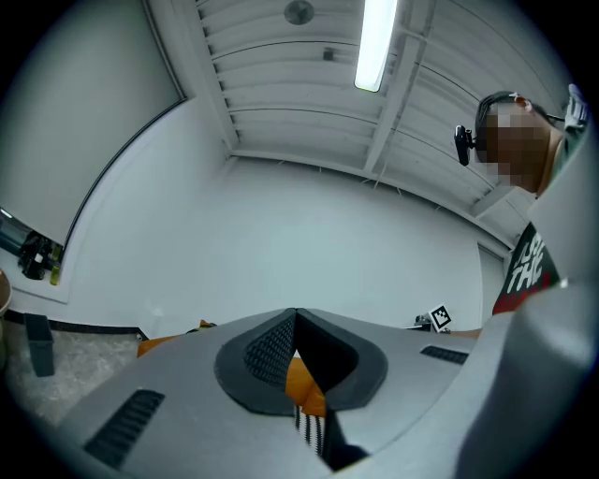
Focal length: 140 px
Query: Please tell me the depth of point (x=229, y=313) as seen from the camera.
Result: 106.4 cm.
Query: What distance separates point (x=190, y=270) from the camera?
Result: 118.9 cm.
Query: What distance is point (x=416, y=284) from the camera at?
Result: 110.9 cm.
